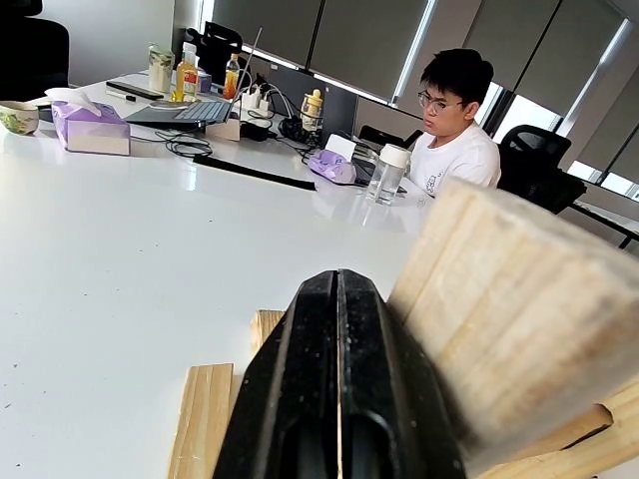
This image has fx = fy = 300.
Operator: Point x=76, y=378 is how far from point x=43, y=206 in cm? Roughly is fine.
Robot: Around 27 centimetres
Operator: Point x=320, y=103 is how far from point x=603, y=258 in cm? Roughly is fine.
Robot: Around 150 centimetres
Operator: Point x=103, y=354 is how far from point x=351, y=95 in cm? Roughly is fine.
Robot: Around 84 centimetres
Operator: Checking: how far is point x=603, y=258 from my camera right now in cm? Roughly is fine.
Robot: Around 5 centimetres
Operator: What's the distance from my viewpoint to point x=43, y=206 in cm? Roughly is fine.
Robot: Around 37 centimetres
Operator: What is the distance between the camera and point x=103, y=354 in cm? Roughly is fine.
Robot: Around 24 centimetres
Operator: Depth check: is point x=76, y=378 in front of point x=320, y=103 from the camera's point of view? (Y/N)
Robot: Y
